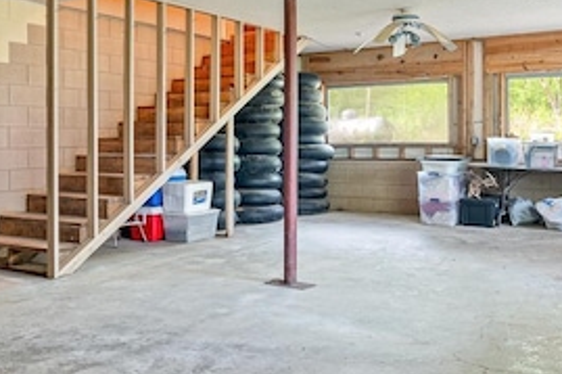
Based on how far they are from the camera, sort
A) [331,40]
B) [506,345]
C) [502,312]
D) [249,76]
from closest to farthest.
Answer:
[506,345]
[502,312]
[249,76]
[331,40]

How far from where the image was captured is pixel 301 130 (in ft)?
26.9

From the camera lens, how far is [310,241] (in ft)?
21.2

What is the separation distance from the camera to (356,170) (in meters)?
9.07

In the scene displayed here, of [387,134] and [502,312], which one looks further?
[387,134]

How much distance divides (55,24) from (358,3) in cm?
282

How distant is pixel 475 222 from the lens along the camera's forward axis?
7.41m

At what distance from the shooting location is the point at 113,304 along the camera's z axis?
4.12m

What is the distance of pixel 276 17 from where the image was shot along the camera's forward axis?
6.75 m

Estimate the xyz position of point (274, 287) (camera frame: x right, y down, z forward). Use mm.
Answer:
(-35, 696, 4502)

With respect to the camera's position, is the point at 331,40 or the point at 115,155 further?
the point at 331,40

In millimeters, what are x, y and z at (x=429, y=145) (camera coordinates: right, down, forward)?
(2060, -589, 8632)

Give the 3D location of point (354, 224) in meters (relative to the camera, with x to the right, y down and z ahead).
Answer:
(0.90, 0.44, 7.66)

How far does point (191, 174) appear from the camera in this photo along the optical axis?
6.71 meters

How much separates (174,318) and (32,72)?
336cm

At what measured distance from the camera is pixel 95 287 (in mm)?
4584

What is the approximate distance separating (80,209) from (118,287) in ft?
4.20

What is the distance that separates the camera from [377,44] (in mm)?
8665

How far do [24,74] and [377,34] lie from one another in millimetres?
3791

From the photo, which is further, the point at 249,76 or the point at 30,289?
the point at 249,76

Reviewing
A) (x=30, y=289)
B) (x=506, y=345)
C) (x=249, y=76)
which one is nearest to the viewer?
(x=506, y=345)

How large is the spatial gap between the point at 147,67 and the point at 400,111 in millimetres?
3651

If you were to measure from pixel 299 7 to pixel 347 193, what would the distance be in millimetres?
3555
